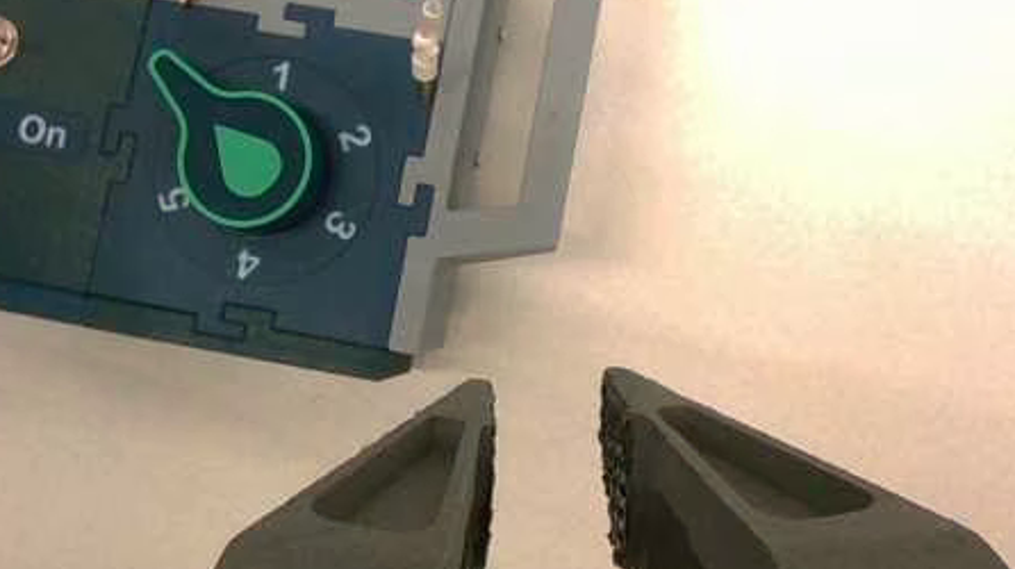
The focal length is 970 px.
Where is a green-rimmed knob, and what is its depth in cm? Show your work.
Location: (246, 142)
Endpoints: (175, 151), (300, 117)
Span in the image = sqrt((300 - 175)^2 + (151 - 117)^2) = 130 px
Physical span ≈ 4.1 cm
Depth = focal length * physical span / span in the image = 970 * 4.1 / 130 = 30.6 cm
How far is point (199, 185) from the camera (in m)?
0.298
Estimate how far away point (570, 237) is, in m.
0.390
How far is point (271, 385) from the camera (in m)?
0.383
